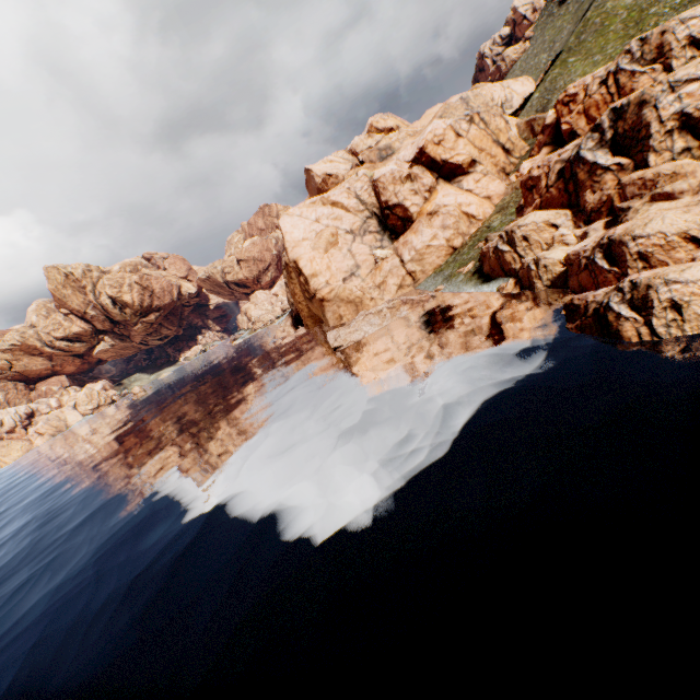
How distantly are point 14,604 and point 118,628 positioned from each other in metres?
11.9

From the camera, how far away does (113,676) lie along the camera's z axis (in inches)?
460

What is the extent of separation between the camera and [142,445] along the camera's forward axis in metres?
40.4

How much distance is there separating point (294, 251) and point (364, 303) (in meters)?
15.9

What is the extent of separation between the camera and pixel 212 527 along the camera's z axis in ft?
56.4

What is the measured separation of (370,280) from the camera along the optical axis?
56625 mm

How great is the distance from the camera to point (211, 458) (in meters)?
26.1

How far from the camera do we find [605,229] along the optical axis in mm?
23703

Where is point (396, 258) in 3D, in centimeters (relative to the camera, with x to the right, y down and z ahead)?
(711, -1397, 5353)

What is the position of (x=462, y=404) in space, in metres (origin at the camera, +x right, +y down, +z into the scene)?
(5.40, 2.61, 16.84)

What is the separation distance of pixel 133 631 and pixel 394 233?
58.9 meters

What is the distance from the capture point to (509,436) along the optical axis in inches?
522

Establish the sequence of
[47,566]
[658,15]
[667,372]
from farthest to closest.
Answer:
1. [658,15]
2. [47,566]
3. [667,372]

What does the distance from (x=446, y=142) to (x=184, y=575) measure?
6278 cm

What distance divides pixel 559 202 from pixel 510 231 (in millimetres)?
4001

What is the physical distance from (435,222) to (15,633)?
55857 millimetres

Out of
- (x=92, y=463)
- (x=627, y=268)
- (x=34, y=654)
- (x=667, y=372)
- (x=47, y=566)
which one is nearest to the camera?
(x=667, y=372)

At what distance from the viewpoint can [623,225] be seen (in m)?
19.2

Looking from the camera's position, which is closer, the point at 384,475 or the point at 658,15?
the point at 384,475

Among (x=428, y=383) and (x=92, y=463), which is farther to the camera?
(x=92, y=463)

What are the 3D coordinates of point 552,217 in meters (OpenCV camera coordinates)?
(16.21, -10.62, 27.97)

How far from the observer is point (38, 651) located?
14.7 metres

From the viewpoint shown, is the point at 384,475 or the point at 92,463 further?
the point at 92,463
